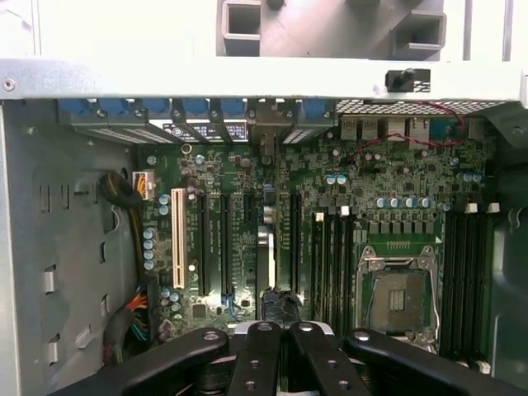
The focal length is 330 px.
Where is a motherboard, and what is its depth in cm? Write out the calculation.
Location: (336, 219)
Endpoints: (143, 235), (487, 235)
Apparent size = 487 - 143 = 344 px
True size ≈ 31.0 cm
Distance from the camera = focal length · true size / apparent size = 330 · 31.0 / 344 = 29.7 cm
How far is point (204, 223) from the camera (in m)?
0.287
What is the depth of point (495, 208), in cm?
27.9
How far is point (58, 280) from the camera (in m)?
0.177
